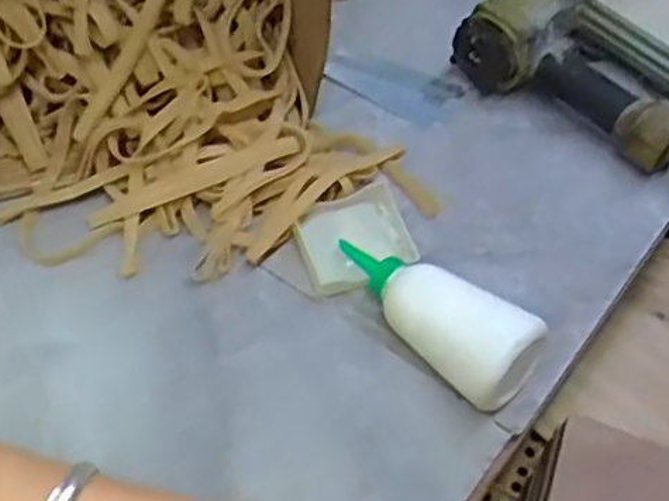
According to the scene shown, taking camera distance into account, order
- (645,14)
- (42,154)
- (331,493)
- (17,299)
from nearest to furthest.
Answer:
(331,493) < (17,299) < (42,154) < (645,14)

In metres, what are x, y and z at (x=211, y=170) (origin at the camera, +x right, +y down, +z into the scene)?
(-0.089, -0.058, 0.603)

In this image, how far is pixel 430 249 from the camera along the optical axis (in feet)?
2.009

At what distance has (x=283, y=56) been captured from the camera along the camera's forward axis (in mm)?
637

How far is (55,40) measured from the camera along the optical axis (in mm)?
625

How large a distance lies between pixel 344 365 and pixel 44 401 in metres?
0.189

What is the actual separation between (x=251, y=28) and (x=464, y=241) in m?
0.225

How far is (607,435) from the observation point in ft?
2.109

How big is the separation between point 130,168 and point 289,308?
159mm

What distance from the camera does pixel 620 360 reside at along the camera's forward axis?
93.6 centimetres

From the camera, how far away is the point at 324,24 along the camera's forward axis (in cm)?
59.4

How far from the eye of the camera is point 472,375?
0.499 metres

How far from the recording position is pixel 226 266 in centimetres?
58.6

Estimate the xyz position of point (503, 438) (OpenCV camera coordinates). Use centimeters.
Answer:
(10.4, 11.6, 51.2)

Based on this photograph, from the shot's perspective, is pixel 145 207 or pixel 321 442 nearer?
pixel 321 442

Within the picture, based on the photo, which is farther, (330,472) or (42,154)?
(42,154)

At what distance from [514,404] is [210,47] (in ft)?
1.088

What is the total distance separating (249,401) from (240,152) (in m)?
0.184

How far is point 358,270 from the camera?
577mm

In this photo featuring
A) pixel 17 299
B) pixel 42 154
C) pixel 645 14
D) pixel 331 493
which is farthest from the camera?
pixel 645 14

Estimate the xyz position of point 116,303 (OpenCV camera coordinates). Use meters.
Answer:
(-0.147, 0.036, 0.560)

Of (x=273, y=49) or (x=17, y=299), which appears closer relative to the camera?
(x=17, y=299)

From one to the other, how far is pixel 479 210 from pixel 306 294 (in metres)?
0.153
